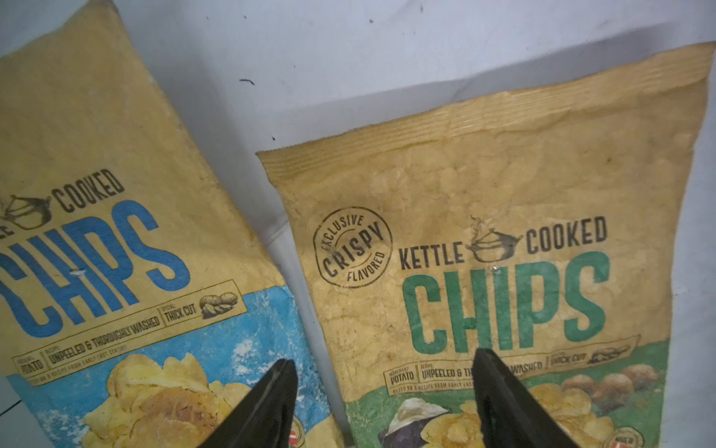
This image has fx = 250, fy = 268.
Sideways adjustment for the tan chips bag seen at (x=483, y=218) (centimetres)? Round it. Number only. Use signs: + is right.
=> 6
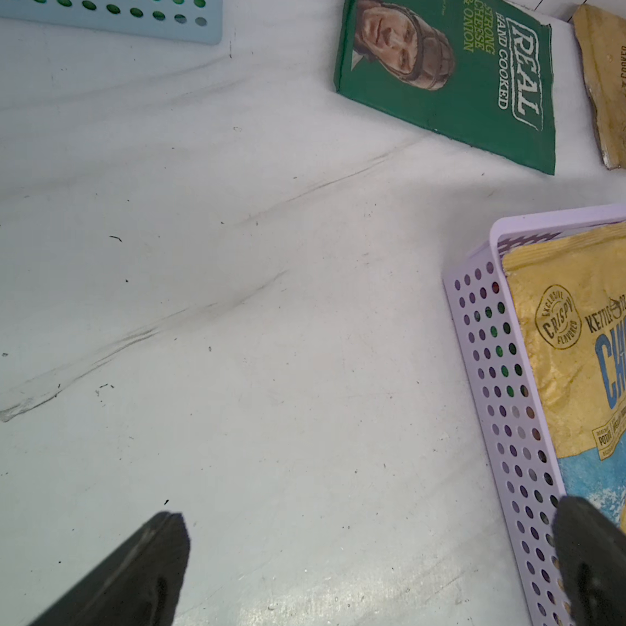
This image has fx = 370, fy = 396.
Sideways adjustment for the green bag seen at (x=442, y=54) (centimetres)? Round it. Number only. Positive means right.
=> 10
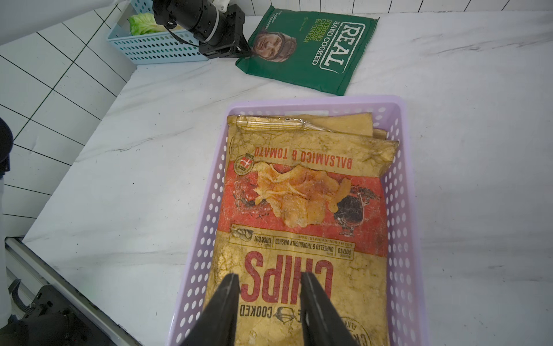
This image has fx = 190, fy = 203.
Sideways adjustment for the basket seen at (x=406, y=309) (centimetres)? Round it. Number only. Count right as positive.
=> 14
